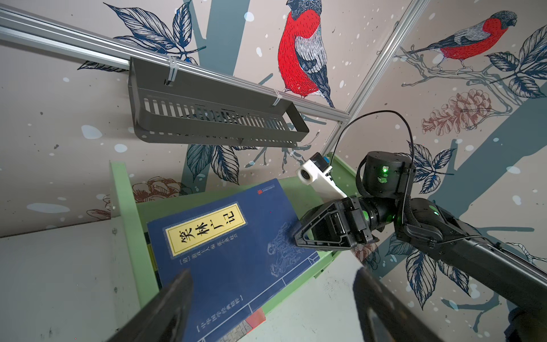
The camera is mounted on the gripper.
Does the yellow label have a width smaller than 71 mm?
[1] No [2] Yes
2

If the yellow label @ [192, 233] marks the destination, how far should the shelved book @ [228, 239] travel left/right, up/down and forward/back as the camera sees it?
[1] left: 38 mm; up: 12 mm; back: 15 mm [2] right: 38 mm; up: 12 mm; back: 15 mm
1

